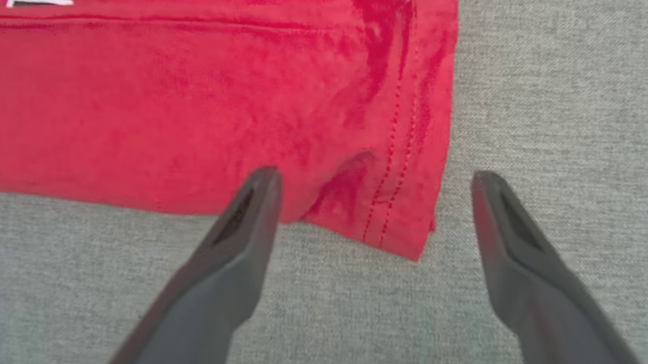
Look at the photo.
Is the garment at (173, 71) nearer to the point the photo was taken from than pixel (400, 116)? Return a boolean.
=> False
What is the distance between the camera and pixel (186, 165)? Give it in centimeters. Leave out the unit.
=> 16.3
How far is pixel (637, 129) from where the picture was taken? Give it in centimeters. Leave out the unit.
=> 14.4
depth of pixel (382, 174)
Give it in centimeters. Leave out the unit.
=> 13.6
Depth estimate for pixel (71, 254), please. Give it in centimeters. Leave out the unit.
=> 17.7
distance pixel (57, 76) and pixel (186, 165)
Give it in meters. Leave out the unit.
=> 0.061
